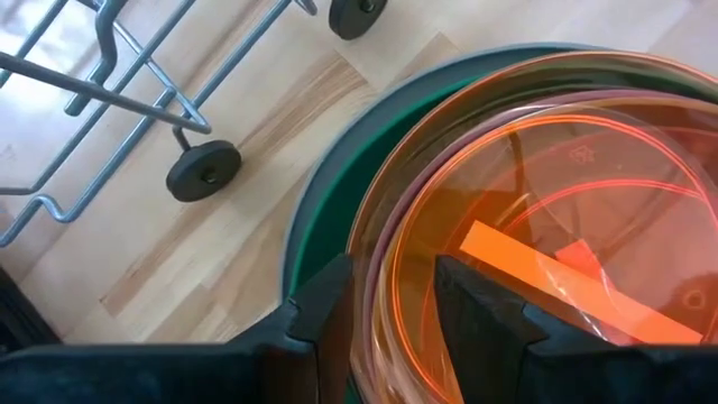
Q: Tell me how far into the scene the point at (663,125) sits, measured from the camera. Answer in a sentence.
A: The camera is separated from the point at (663,125) by 0.132 m.
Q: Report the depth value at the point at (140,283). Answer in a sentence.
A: The point at (140,283) lies at roughly 0.245 m from the camera.
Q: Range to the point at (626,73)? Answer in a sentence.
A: Judging by eye, the point at (626,73) is 0.151 m from the camera.
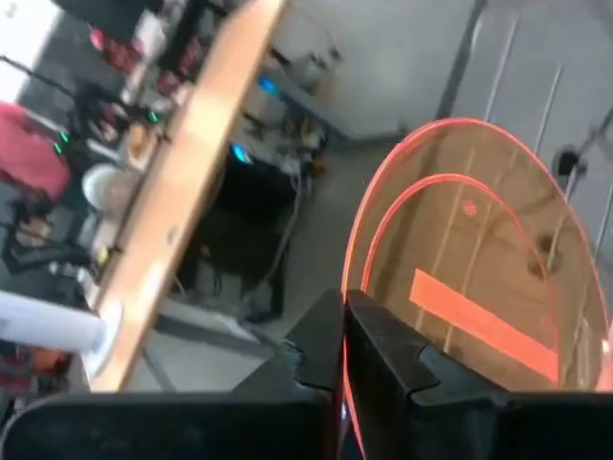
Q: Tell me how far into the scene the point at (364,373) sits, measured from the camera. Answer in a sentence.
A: The camera is separated from the point at (364,373) by 0.081 m.
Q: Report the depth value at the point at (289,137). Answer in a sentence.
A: The point at (289,137) lies at roughly 2.688 m from the camera.
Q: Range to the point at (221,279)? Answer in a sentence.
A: Judging by eye, the point at (221,279) is 2.020 m from the camera.
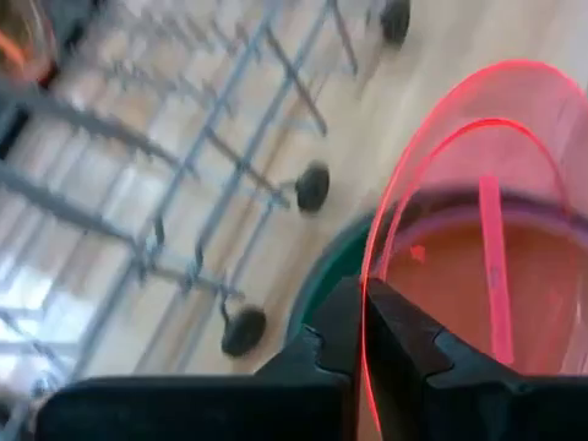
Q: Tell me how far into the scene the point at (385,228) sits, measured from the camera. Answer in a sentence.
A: The camera is separated from the point at (385,228) by 0.104 m.
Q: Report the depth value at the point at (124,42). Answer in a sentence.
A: The point at (124,42) lies at roughly 0.509 m from the camera.
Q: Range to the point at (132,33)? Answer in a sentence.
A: Judging by eye, the point at (132,33) is 0.508 m from the camera.
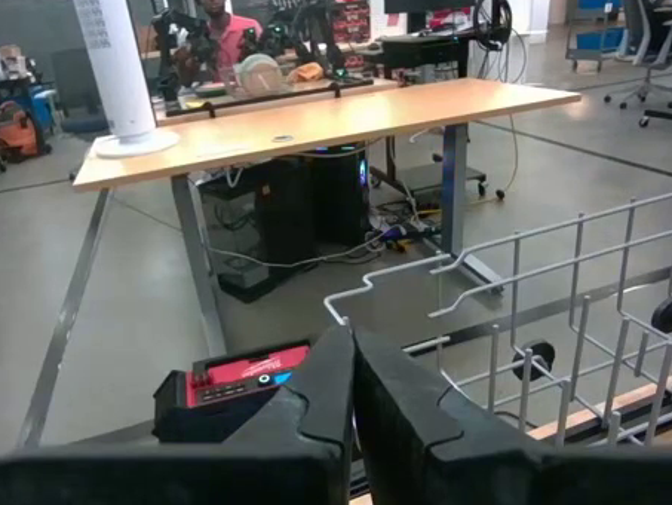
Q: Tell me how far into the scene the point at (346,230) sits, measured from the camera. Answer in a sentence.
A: The camera is separated from the point at (346,230) by 2.528 m.
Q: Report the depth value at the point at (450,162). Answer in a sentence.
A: The point at (450,162) lies at roughly 2.135 m from the camera.
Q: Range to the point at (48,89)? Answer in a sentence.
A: Judging by eye, the point at (48,89) is 4.910 m from the camera.
